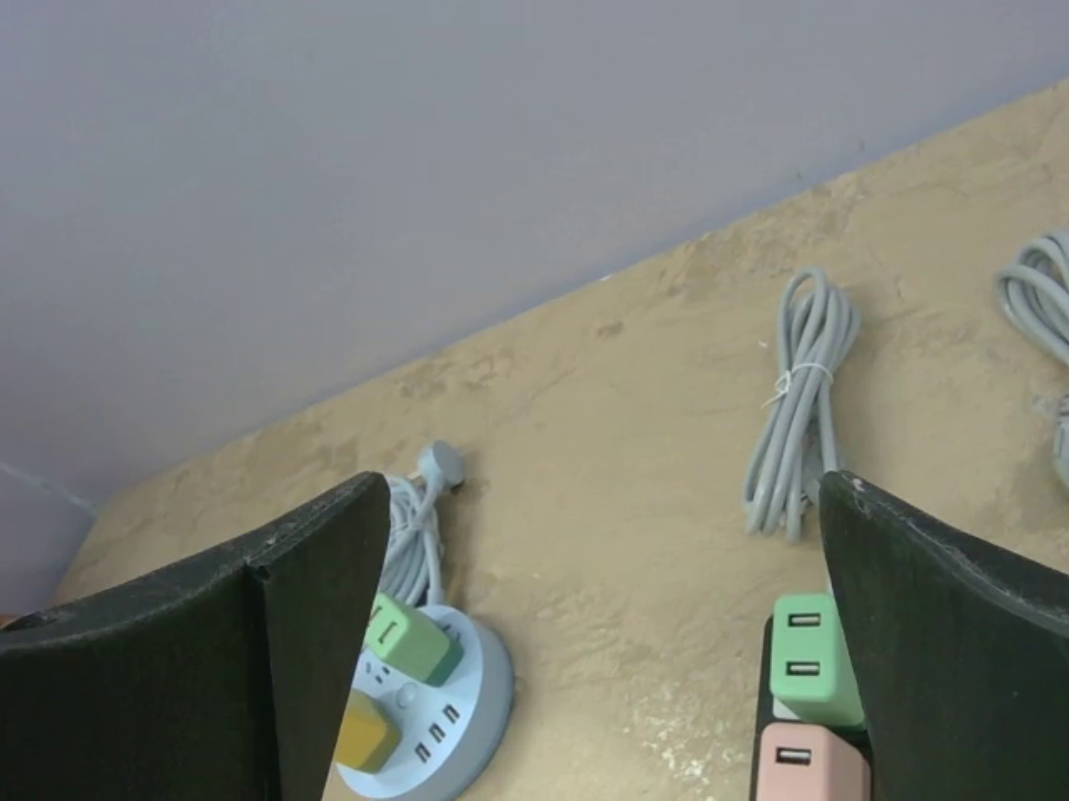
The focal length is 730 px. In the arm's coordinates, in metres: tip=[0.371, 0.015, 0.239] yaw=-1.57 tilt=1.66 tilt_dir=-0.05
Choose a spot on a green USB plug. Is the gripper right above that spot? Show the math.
Green USB plug: pixel (408, 641)
Going straight down, the gripper lands at: (835, 724)
Offset right in the image ≈ -0.211 m
Offset up in the image ≈ 0.084 m
Image right, in the arm's axes = (cos(yaw), sin(yaw)) = (cos(-1.57), sin(-1.57)) = (0.001, -1.000)
Image up, in the arm's axes = (-sin(yaw), cos(yaw)) = (1.000, 0.001)
Move = offset right × image right + offset up × image up = -0.211 × (0.001, -1.000) + 0.084 × (1.000, 0.001) = (0.084, 0.211) m
New position = tip + move = (0.371, 0.015) + (0.084, 0.211) = (0.455, 0.226) m
Length of the move = √(0.084² + 0.211²) = 0.227 m
Lined up (within 0.02 m)? 0.227 ≥ 0.02, so no
